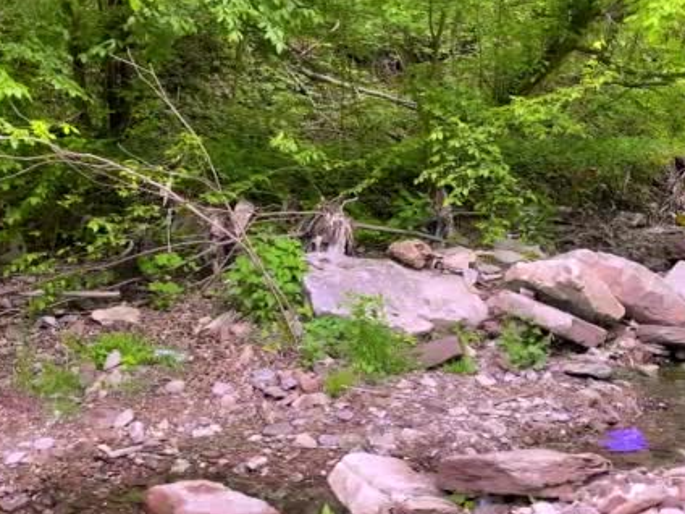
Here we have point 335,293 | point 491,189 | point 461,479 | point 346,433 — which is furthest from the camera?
point 491,189

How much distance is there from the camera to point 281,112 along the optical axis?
30.8 feet

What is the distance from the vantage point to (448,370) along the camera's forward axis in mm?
6605

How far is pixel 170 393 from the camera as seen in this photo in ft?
20.4

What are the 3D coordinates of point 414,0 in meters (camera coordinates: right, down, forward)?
(0.66, -2.34, 8.24)

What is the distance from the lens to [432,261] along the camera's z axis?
8.05 meters

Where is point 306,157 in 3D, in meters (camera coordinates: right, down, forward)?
(-0.30, -0.82, 7.44)

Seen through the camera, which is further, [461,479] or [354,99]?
[354,99]

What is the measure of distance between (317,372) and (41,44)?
299cm

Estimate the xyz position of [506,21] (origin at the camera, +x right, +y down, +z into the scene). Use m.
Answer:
(1.61, -2.31, 8.85)

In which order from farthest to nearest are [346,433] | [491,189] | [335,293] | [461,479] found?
1. [491,189]
2. [335,293]
3. [346,433]
4. [461,479]

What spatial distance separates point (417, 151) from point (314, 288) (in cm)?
243

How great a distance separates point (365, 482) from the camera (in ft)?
15.1

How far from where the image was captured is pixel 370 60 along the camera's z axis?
9.78 m

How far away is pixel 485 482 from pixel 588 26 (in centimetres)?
604

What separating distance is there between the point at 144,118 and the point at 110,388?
3180mm

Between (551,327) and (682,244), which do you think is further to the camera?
(682,244)

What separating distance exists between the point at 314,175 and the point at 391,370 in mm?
2873

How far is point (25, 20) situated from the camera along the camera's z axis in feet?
20.4

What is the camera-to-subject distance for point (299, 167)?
27.5 ft

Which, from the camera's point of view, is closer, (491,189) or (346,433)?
(346,433)

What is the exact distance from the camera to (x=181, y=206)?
7.08m

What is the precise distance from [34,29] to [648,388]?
5113 mm
